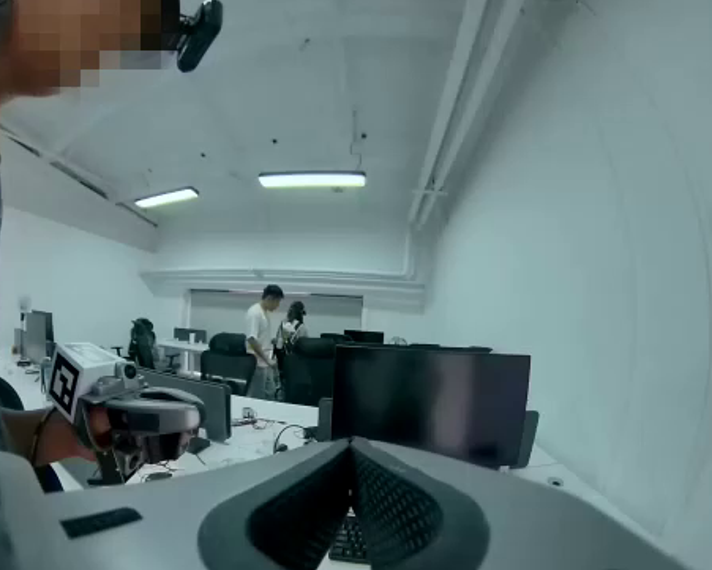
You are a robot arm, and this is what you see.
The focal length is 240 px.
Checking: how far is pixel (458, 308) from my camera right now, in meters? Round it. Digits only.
2.31

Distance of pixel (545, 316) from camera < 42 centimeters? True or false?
false

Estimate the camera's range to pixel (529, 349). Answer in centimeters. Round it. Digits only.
111

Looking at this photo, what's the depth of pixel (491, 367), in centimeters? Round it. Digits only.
62

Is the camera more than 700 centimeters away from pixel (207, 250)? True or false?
false

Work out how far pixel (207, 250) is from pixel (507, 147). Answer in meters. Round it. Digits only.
4.26

